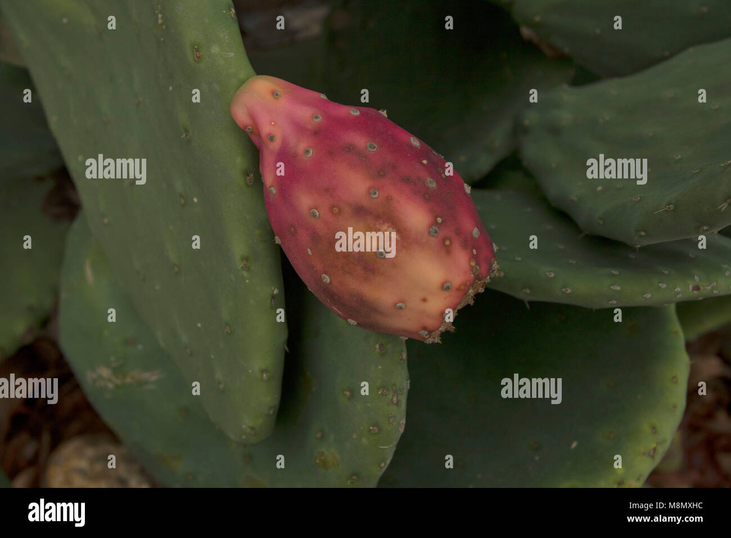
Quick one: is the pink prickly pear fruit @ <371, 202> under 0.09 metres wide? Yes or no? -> yes
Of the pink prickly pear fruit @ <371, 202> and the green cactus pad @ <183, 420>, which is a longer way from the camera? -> the green cactus pad
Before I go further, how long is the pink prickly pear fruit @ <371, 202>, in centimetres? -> ~7 centimetres
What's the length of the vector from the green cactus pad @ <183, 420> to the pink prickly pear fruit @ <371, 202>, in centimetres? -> ~13 centimetres
